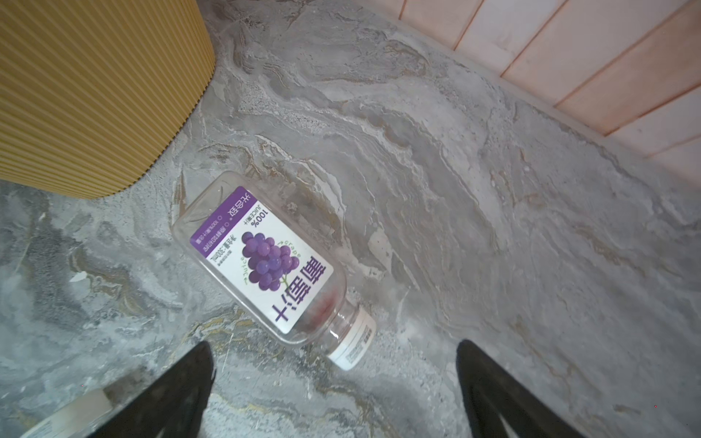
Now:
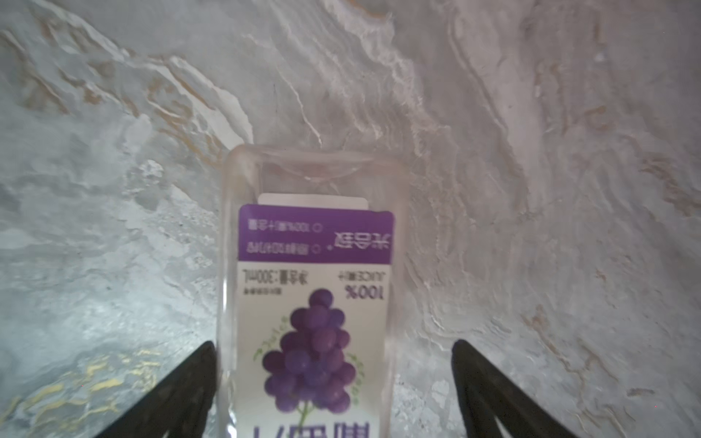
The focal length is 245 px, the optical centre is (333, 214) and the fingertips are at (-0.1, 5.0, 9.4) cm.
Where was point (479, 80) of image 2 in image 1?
[458, 176]
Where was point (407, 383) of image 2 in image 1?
[428, 359]
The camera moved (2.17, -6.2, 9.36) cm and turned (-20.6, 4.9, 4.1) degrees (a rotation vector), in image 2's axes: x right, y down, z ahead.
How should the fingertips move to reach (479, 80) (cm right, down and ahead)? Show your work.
Match in image 1: (458, 176)
Lens distortion: small
Corrected for the turn = (458, 176) rotated by (20.6, -4.9, -4.1) degrees = (441, 70)
Disparity in x = 441 − 479 = -38 px
Pixels from centre = 441 − 333 = 108 px
Depth = (focal length × move right − pixels from centre × move ahead) / disparity = (245 × 2.17 − 108 × 9.36) / (-38) = (531.65 − 1010.88) / (-38) = -479.23 / (-38) = 12.6 cm
Right of the camera ≈ 7.5 cm
Down from the camera ≈ -6.5 cm
From the fingertips = (right, down, depth) − fingertips = (7.5, -6.5, 12.6) − (-0.1, 5.0, 9.4) = (7.6, -11.5, 3.2) cm
Between the fingers? no
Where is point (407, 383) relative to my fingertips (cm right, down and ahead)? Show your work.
Match in image 1: (428, 359)
Lens distortion: small
Corrected for the turn = (428, 359) rotated by (20.6, -4.9, -4.1) degrees = (400, 250)
Disparity in y = 250 − 383 = -133 px
Pixels from centre = 250 − 214 = 36 px
Depth = (focal length × move down − pixels from centre × move ahead) / disparity = (245 × (-6.2) − 36 × 9.36) / (-133) = (-1519 − 336.96) / (-133) = -1855.96 / (-133) = 14.0 cm
Right of the camera ≈ 4.2 cm
Down from the camera ≈ 9.1 cm
From the fingertips = (right, down, depth) − fingertips = (4.2, 9.1, 14.0) − (-0.1, 5.0, 9.4) = (4.3, 4.1, 4.6) cm
Between the fingers? no
